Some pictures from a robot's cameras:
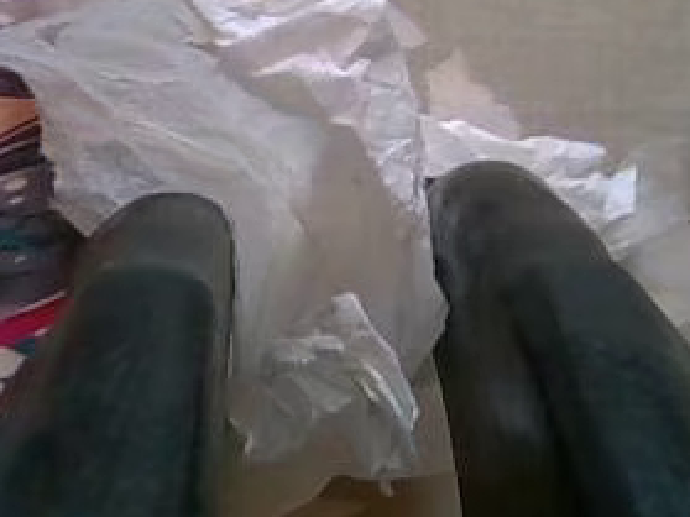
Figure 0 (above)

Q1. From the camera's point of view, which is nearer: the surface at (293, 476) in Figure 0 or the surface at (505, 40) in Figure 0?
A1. the surface at (293, 476) in Figure 0

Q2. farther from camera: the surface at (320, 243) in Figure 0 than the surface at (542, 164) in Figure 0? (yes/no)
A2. no

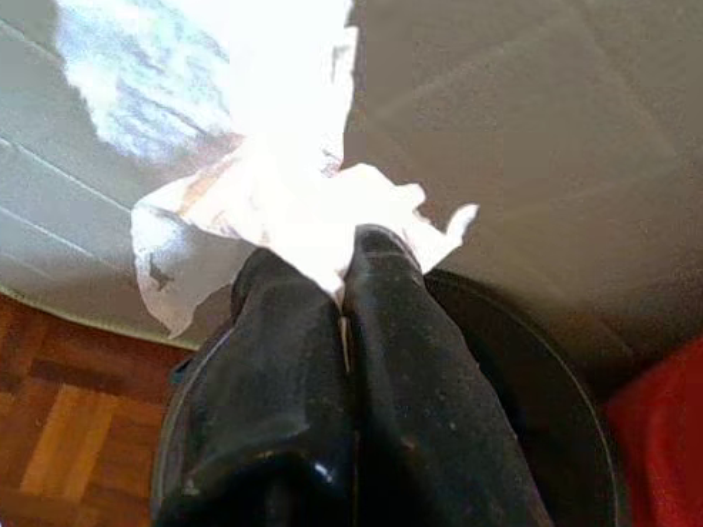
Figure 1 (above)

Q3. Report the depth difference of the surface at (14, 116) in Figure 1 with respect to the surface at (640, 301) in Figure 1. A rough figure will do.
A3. -51 mm

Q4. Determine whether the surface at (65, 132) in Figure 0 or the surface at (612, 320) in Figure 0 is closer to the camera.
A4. the surface at (612, 320) in Figure 0

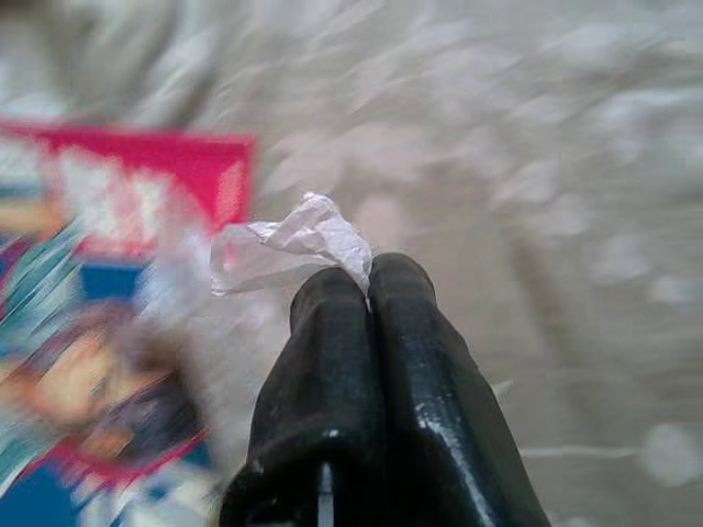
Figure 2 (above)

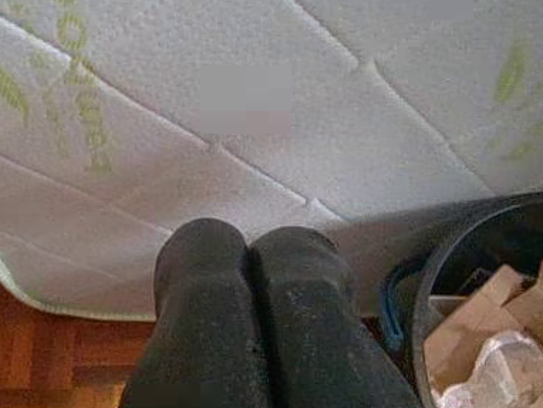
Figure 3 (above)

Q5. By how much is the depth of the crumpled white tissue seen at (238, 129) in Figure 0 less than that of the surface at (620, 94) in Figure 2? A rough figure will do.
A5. 106 mm

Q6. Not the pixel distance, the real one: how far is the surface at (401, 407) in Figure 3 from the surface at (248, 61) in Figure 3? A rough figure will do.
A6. 281 mm

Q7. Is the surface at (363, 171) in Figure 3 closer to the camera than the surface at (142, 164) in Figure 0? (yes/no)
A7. no

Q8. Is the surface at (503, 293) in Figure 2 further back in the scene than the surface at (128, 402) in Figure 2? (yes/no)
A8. yes

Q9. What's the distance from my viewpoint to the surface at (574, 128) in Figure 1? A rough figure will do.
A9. 269 mm

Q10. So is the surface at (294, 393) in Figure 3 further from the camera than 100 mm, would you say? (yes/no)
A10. no

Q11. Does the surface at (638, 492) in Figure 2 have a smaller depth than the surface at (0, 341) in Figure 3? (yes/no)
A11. yes

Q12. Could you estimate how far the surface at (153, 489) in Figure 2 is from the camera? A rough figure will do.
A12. 121 mm

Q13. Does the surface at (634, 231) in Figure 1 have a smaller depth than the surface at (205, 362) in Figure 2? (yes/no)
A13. no

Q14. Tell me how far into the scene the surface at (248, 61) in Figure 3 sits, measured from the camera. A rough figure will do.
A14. 322 mm

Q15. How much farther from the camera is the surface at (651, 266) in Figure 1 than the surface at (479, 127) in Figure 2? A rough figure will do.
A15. 154 mm

